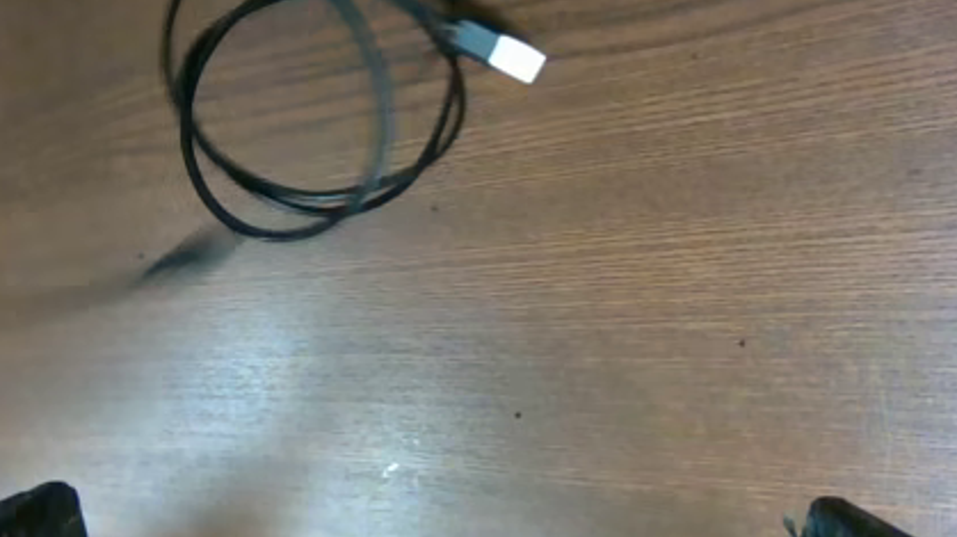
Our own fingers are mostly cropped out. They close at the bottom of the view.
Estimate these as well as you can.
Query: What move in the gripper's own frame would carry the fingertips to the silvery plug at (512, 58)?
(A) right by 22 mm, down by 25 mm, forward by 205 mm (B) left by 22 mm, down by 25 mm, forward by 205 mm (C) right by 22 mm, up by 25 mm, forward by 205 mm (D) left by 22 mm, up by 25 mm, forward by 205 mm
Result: C
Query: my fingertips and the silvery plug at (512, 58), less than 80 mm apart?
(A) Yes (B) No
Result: B
